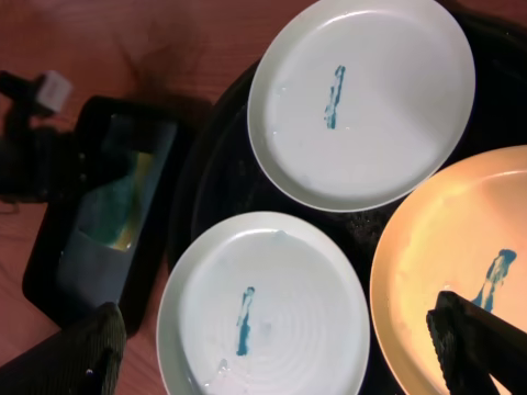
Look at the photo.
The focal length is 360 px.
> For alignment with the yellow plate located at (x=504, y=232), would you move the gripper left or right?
right
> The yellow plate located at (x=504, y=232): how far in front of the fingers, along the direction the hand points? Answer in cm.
12.8 cm
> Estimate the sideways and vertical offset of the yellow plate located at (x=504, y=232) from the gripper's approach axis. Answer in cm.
right: 15.3 cm / down: 4.5 cm
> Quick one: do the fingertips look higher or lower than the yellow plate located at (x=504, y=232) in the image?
lower
